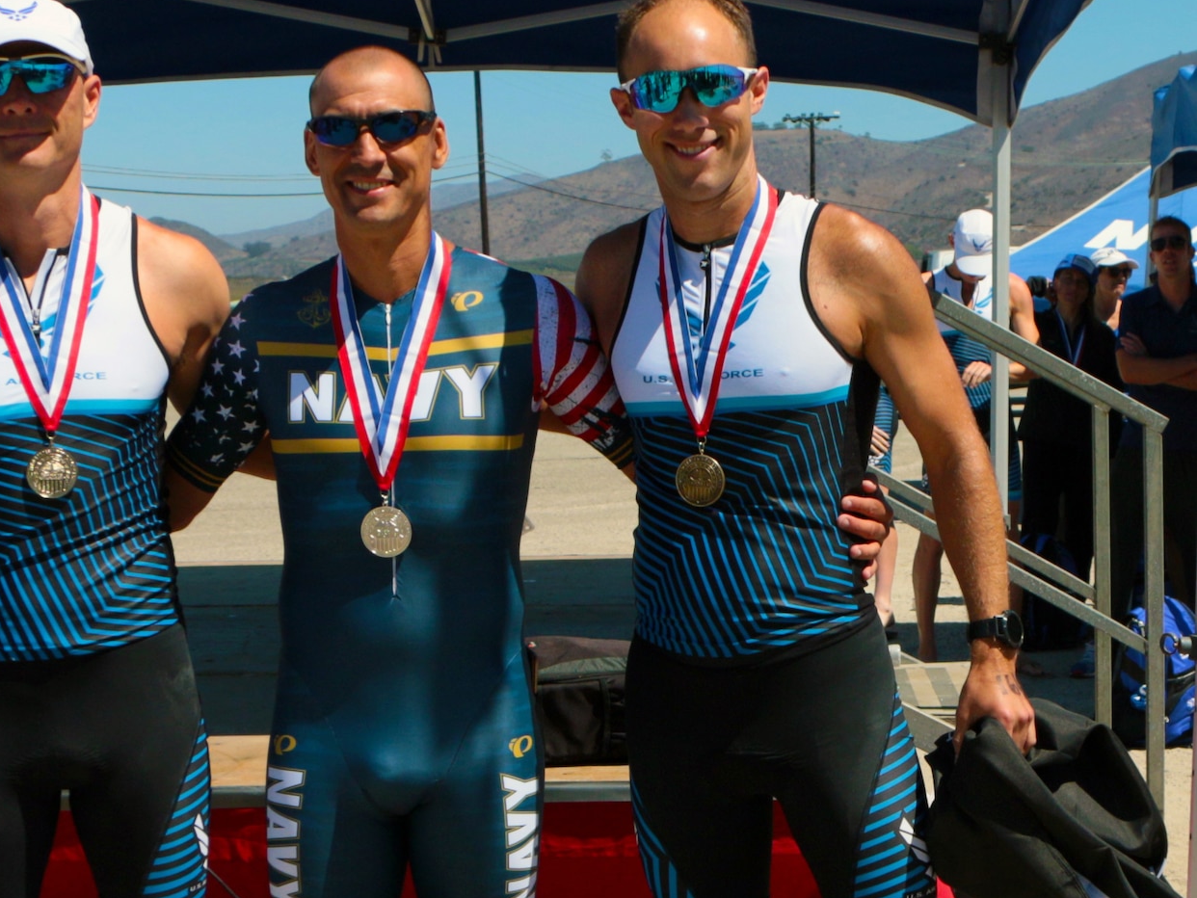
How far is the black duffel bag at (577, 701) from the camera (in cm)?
360.0
